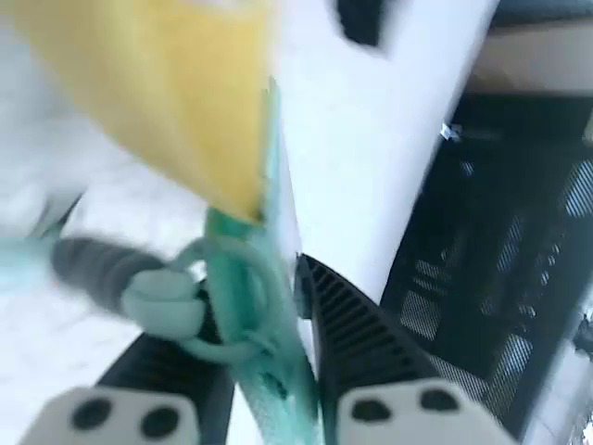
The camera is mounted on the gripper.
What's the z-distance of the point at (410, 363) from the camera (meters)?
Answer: ~0.090 m
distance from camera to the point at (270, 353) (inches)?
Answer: ~3.9 in
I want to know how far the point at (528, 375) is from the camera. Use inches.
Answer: ~17.2 in
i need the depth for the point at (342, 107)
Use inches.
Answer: ~14.3 in
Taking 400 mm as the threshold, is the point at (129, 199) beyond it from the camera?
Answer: no
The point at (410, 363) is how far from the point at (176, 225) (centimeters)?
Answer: ~19.6 cm
